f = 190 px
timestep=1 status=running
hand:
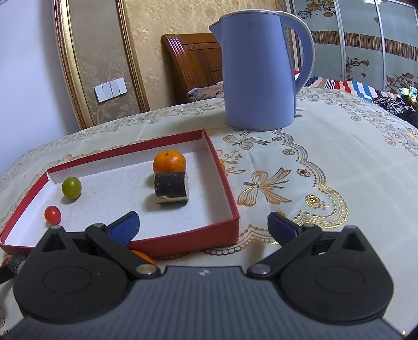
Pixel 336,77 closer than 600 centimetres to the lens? Yes.
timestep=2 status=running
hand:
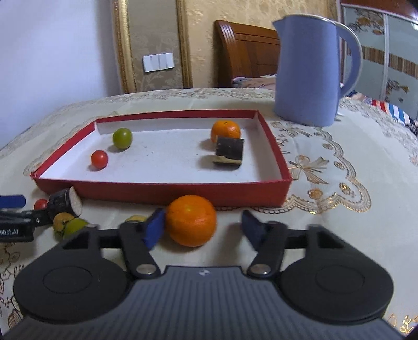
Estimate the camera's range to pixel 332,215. 16.0 centimetres.
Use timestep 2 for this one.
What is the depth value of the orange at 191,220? 12.6 centimetres.
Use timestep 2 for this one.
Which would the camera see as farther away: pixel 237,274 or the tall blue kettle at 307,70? The tall blue kettle at 307,70.
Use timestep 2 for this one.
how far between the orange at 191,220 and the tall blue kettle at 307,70 35.1 centimetres.
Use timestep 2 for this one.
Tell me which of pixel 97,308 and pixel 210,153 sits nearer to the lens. Pixel 97,308.
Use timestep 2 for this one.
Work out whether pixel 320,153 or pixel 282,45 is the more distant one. Pixel 282,45.
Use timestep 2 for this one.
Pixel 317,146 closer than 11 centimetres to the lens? No.
